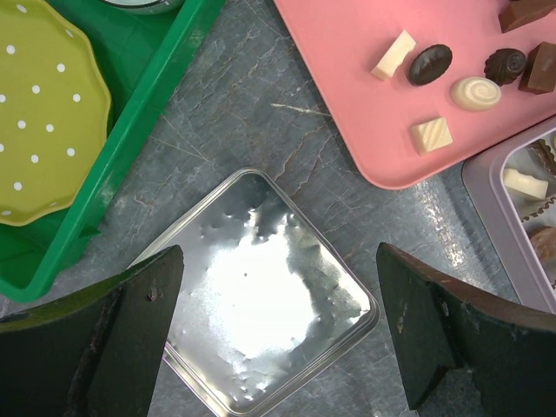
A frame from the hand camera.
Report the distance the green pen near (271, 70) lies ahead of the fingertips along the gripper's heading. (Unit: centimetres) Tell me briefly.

I can't find the green pen in this picture.

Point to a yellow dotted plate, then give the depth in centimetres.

(43, 113), 29.9 centimetres

